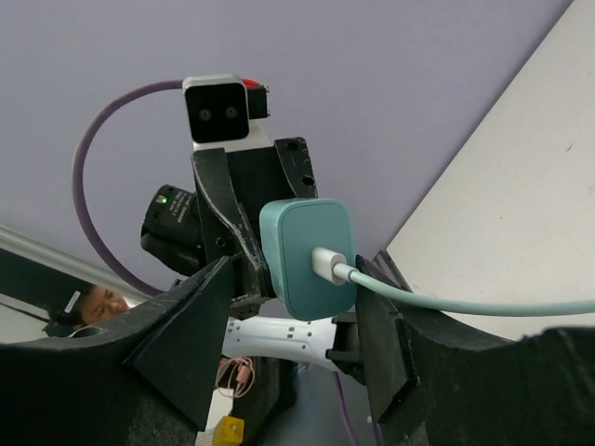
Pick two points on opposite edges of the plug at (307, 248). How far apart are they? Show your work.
Physical span ≈ 4.4 cm
Edges: (302, 199), (316, 319)
Span in pixels = √((316 − 302)² + (319 − 199)²) = 121 px
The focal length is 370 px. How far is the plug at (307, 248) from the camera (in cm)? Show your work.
Distance from the camera = focal length × physical span ÷ span in pixels = 370 × 4.4 ÷ 121 = 13.5 cm
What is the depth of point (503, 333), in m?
0.450
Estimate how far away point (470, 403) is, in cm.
5.0
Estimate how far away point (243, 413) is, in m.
1.039
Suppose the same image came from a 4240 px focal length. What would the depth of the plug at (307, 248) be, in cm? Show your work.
Distance from the camera = focal length × physical span ÷ span in pixels = 4240 × 4.4 ÷ 121 = 154.2 cm
